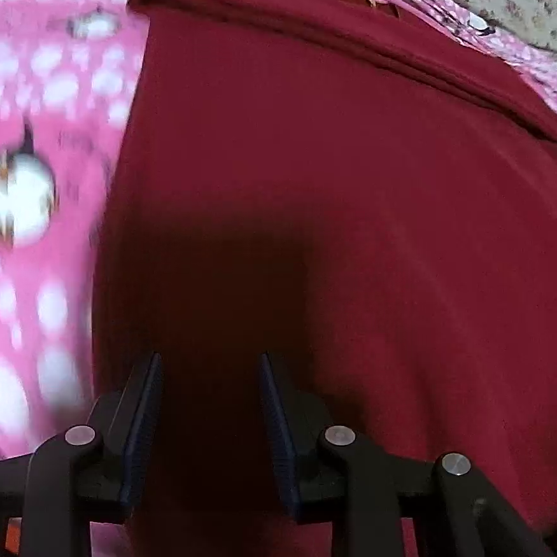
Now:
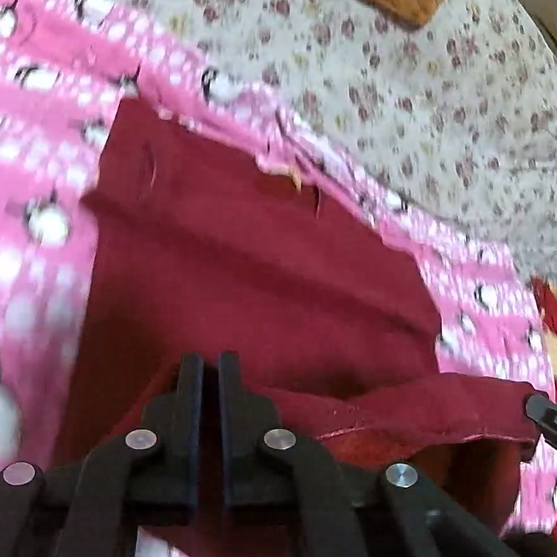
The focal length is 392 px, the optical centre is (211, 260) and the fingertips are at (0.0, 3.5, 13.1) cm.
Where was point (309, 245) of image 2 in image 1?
[395, 34]
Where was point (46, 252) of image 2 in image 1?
[91, 42]
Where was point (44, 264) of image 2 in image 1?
[89, 49]
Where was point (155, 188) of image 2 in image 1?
out of view
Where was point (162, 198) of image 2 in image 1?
out of view
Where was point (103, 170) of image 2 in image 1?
out of view
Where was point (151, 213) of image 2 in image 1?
out of view
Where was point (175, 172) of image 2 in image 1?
out of view
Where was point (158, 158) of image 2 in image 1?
out of view
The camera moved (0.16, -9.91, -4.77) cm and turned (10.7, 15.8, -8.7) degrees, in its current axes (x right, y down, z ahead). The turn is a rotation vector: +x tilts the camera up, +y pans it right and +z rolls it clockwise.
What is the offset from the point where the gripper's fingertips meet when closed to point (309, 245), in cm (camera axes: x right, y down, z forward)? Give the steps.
Same point in image 1: (395, 34)
Lens distortion: too large to triangulate
Depth by eye ≈ 37.2 cm
Right of the camera ≈ 9.5 cm
Down from the camera ≈ -1.5 cm
Offset = (right, down, depth) - fingertips = (9.5, -1.5, 37.2) - (0.0, 3.5, 13.1) = (9.5, -5.0, 24.1) cm
If I closed now, would that point be between the fingertips? no
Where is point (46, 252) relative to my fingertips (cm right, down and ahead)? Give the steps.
Same point in image 1: (91, 42)
Lens distortion: too large to triangulate
Depth by eye ≈ 24.2 cm
Right of the camera ≈ -10.9 cm
Down from the camera ≈ -0.5 cm
Offset = (right, down, depth) - fingertips = (-10.9, -0.5, 24.2) - (0.0, 3.5, 13.1) = (-10.9, -4.0, 11.1) cm
If I closed now, would that point be between the fingertips? no
